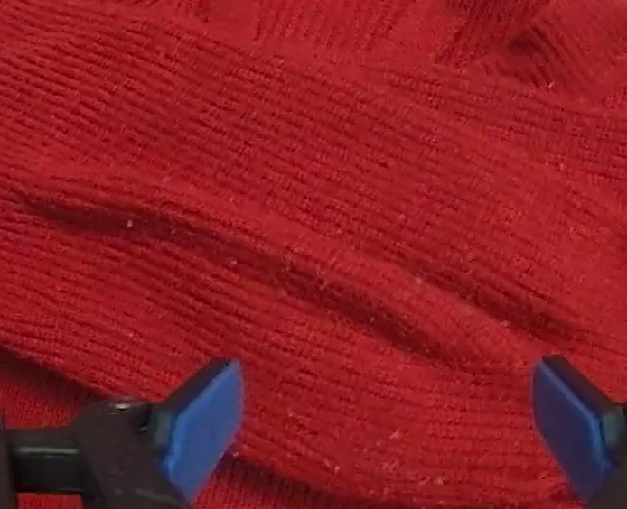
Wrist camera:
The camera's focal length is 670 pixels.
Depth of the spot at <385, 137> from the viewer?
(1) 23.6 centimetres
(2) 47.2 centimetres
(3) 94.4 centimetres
1

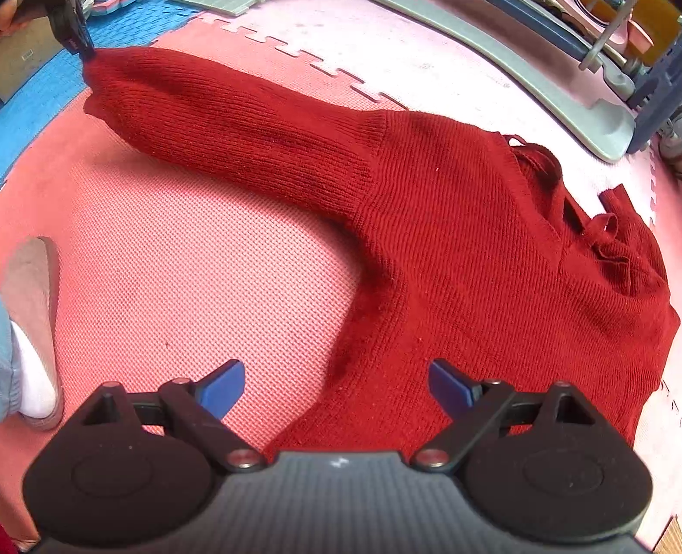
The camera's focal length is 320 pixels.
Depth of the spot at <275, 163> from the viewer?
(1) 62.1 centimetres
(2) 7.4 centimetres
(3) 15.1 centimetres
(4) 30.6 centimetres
4

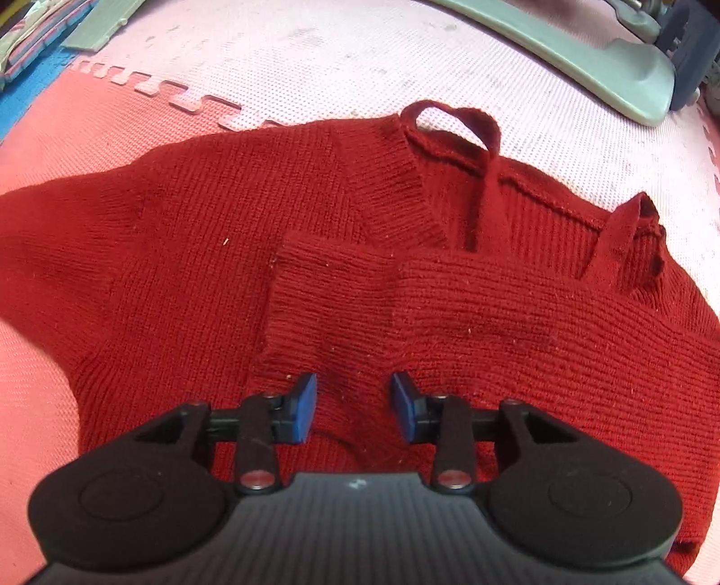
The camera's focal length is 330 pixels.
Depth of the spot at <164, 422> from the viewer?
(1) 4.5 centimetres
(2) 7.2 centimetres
2

